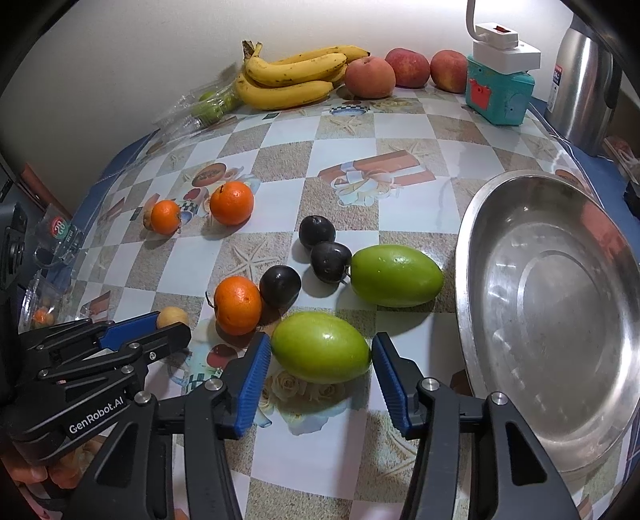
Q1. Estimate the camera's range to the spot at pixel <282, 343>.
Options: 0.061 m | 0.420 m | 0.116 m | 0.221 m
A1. 0.116 m

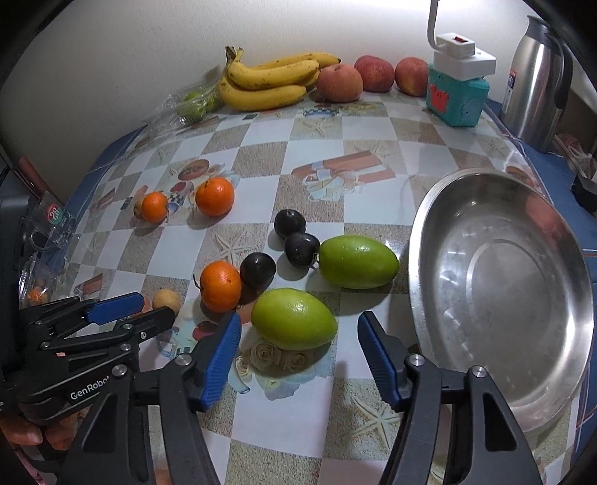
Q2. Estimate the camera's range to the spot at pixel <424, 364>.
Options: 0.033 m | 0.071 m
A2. 0.071 m

